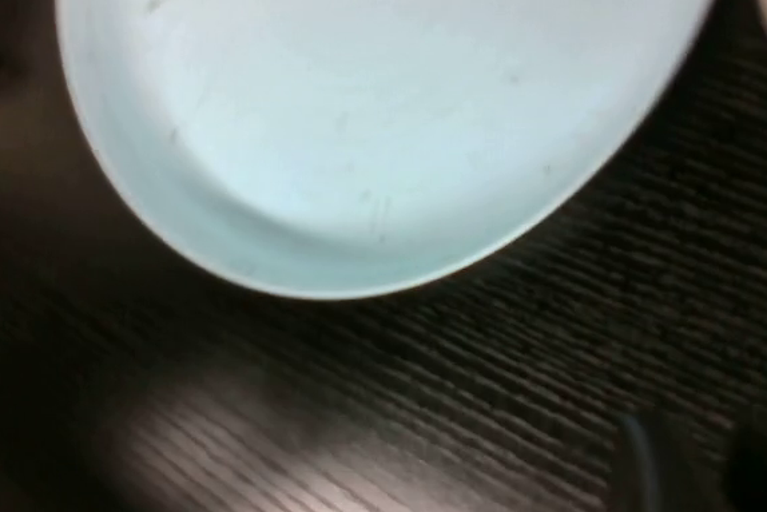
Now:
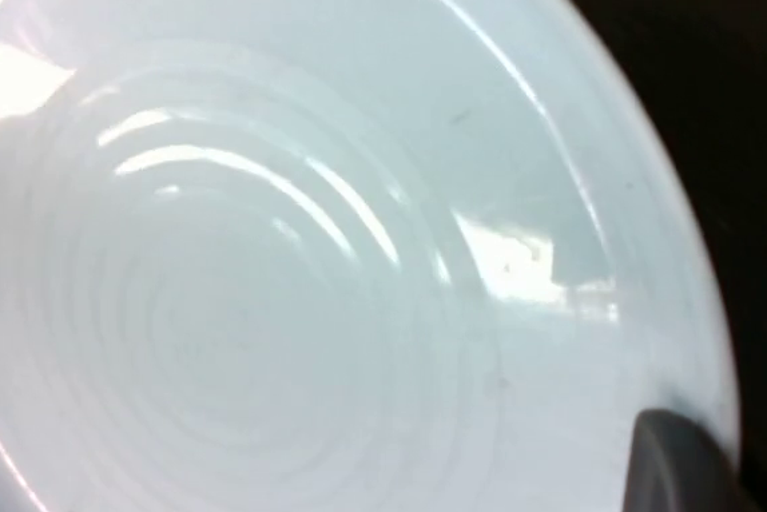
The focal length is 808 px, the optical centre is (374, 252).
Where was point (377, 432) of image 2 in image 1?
out of view
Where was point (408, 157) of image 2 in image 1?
out of view
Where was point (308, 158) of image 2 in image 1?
out of view
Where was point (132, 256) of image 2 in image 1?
out of view
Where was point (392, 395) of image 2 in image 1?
out of view
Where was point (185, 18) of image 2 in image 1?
out of view
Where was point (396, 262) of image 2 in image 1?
out of view
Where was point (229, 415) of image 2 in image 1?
out of view
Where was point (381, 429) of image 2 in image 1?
out of view
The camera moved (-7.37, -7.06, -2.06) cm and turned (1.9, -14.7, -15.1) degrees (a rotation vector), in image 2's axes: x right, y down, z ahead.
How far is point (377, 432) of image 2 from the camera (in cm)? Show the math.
In image 1: out of view, so can't triangulate
Depth by eye ~ 14.8 cm
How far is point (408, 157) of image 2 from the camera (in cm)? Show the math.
In image 1: out of view, so can't triangulate
Depth by eye ~ 13.5 cm
